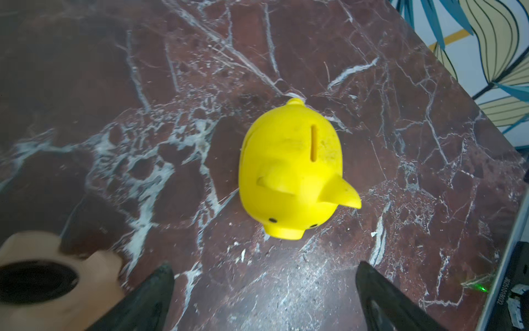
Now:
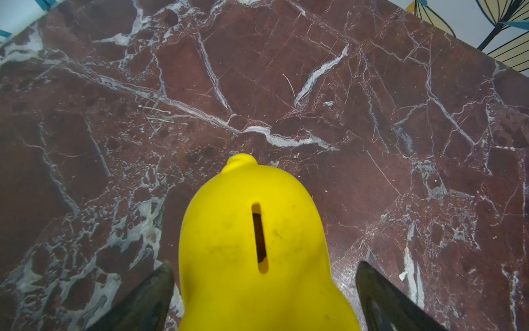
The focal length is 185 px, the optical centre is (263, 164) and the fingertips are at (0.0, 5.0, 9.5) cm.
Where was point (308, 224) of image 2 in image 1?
[338, 150]
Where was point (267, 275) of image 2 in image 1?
[315, 163]
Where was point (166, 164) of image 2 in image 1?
[222, 98]
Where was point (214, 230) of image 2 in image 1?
[286, 130]
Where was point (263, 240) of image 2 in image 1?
[315, 144]
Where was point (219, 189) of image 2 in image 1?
[289, 110]
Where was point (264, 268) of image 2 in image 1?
[313, 158]
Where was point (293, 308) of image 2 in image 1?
[325, 187]
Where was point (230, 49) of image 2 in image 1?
[288, 26]
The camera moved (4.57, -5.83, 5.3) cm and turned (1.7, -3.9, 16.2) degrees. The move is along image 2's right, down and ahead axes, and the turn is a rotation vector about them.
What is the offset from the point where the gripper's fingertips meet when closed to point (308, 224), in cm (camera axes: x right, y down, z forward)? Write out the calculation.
Same point in image 1: (338, 150)
Lens distortion: small
With the camera's turn undone = (338, 150) rotated by (-1.7, 3.9, -16.2) degrees = (346, 132)
Disparity in y = 132 - 224 = -92 px
Pixels from centre = 132 - 164 = -32 px
Depth = (focal length × move down - pixels from centre × move ahead) / disparity = (185 × (-5.83) - (-32) × 5.3) / (-92) = (-1078.55 - (-169.6)) / (-92) = -908.95 / (-92) = 9.9 cm
Right of the camera ≈ 2.4 cm
Down from the camera ≈ 3.0 cm
From the fingertips = (right, down, depth) - fingertips = (2.4, 3.0, 9.9) - (0.0, 5.0, 9.5) = (2.4, -2.0, 0.4) cm
Would the fingertips close on that exact spot? maybe
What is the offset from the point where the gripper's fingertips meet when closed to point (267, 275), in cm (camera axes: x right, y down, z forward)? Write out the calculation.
Same point in image 1: (315, 163)
Lens distortion: small
With the camera's turn undone = (315, 163) rotated by (-1.7, 3.9, -16.2) degrees = (327, 152)
Disparity in y = 152 - 275 = -123 px
Pixels from centre = 152 - 164 = -12 px
Depth = (focal length × move down - pixels from centre × move ahead) / disparity = (185 × (-5.83) - (-12) × 5.3) / (-123) = (-1078.55 - (-63.6)) / (-123) = -1014.95 / (-123) = 8.3 cm
Right of the camera ≈ 0.2 cm
Down from the camera ≈ 4.6 cm
From the fingertips = (right, down, depth) - fingertips = (0.2, 4.6, 8.3) - (0.0, 5.0, 9.5) = (0.2, -0.4, -1.2) cm
Would the fingertips close on that exact spot? yes
